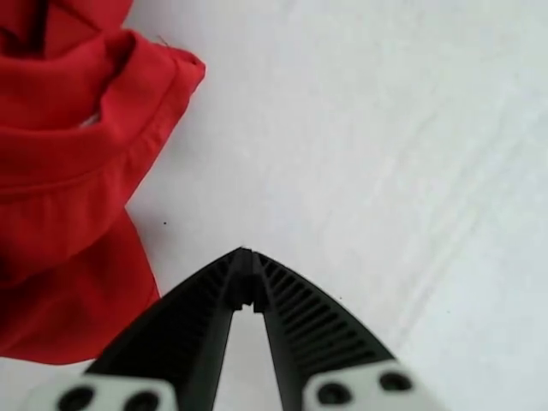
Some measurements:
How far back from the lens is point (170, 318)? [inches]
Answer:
Its depth is about 4 inches.
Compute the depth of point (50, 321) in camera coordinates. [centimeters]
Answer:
14 centimeters, roughly.
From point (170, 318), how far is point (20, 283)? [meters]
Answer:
The distance is about 0.07 meters.
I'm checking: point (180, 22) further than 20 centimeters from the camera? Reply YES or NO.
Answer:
NO.
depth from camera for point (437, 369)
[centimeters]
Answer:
Point (437, 369) sits about 20 centimeters away.
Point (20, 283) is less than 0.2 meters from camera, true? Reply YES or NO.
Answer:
YES.
